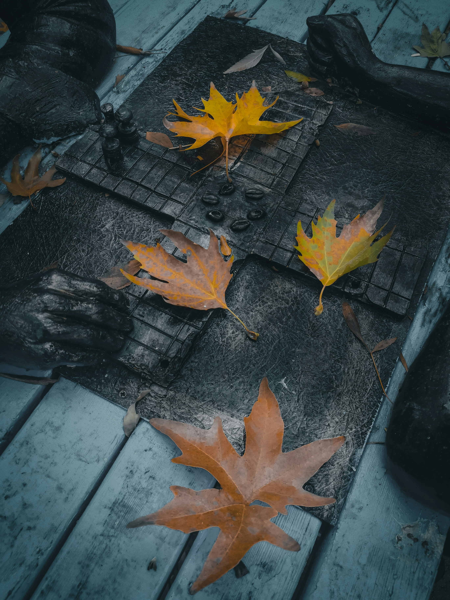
(1) the depth at the yellow maple leaf at (226, 119)? Reply in plain English.
Solution: The estimated depth of the yellow maple leaf at (226, 119) from the camera is 54.2 cm.
(2) Find the depth of the small dried leaf at (133, 415). Reply in plain English.
Solution: From where the picture was taken, the small dried leaf at (133, 415) is about 46.8 cm away.
(3) Along the viewing direction, how far away is the black stone game piece at (110, 144)? Reply in plain English.
Solution: The black stone game piece at (110, 144) has a depth from the camera of 55.5 cm.
(4) what's the real distance the leaf stem at (378, 377) to the small dried leaf at (133, 415)
Reply in plain English.
Solution: Going straight from the leaf stem at (378, 377) to the small dried leaf at (133, 415) covers 26.1 cm.
(5) I'd like the distance from the camera to the leaf stem at (378, 377). Reply in plain English.
Solution: Judging by eye, the leaf stem at (378, 377) is 48.0 cm from the camera.
